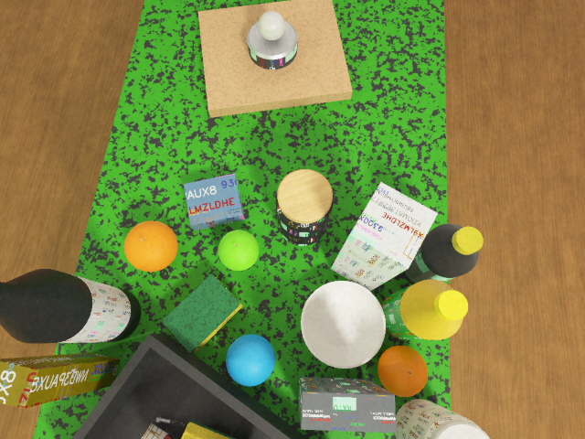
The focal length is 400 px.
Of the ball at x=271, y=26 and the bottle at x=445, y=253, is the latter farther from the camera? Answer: No
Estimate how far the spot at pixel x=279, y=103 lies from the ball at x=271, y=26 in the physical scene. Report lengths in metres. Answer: 0.119 m
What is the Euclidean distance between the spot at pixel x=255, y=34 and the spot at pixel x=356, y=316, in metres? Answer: 0.484 m
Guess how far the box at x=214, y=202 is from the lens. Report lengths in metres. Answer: 0.607 m
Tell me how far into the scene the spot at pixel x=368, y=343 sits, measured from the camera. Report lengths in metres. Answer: 0.561 m
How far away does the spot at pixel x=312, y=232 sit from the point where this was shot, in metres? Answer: 0.542 m
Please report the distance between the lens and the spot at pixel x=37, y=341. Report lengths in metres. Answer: 0.397 m
